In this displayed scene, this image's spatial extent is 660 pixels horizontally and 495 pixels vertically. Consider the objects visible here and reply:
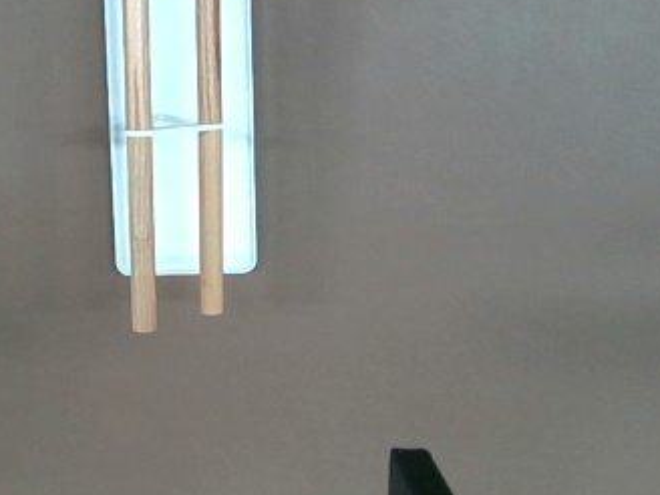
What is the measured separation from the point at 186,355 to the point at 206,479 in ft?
0.342

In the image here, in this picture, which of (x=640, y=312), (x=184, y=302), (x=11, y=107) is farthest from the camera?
(x=640, y=312)

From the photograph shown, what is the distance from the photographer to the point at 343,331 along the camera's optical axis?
617 mm

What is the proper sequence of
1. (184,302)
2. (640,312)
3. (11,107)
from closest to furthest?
(11,107), (184,302), (640,312)

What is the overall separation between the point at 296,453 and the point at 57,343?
207 mm

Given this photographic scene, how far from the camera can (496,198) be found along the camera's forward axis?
61.1cm

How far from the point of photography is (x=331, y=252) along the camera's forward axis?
602 millimetres

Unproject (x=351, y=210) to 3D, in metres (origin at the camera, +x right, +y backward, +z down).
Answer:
(0.014, -0.597, -0.029)

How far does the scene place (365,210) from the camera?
598mm

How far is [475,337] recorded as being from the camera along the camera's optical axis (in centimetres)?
63.3

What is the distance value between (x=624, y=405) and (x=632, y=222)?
0.146 meters

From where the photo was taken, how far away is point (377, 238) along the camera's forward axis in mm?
604

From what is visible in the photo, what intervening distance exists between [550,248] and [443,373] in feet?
0.412

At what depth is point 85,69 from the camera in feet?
1.788

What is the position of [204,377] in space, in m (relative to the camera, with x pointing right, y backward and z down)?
(-0.099, -0.609, 0.100)

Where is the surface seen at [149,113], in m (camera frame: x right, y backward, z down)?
(-0.104, -0.437, -0.077)

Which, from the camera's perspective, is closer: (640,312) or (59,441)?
(59,441)

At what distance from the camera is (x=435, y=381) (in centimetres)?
63.6

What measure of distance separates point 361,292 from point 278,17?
0.217 m

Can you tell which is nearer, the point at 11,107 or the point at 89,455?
the point at 11,107

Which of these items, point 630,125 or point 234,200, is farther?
point 630,125

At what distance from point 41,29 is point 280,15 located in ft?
0.577

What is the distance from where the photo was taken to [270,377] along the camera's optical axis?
617mm
